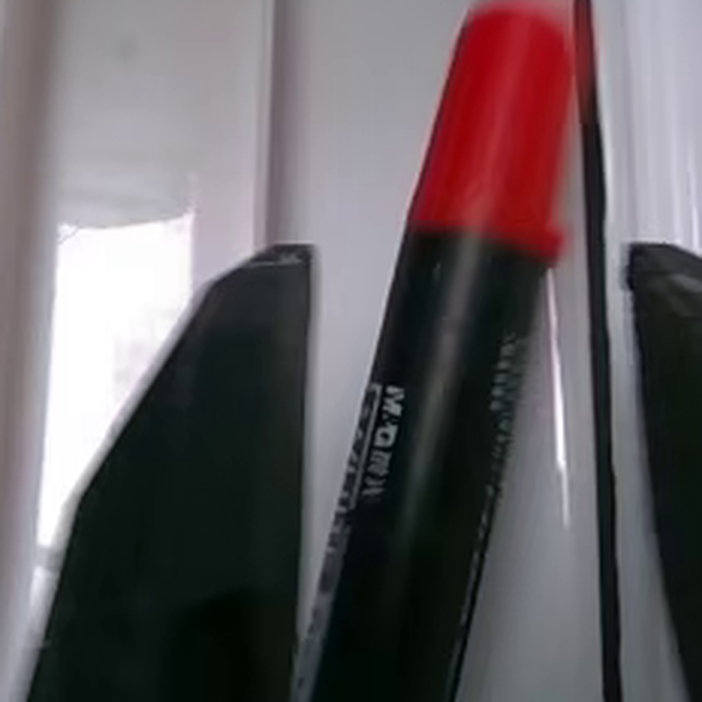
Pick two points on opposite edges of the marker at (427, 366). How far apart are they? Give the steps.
True span ≈ 1.8 cm
Endpoints: (377, 355), (518, 388)
Span in the image = √((518 - 377)² + (388 - 355)²) = 145 px
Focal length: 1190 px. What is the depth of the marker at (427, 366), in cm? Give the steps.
Distance = focal length × true span / span in the image = 1190 × 1.8 / 145 = 14.8 cm
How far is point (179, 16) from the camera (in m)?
0.175
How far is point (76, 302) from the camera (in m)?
0.161
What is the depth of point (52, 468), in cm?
15.5
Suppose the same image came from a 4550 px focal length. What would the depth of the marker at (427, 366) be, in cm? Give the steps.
Distance = focal length × true span / span in the image = 4550 × 1.8 / 145 = 56.5 cm
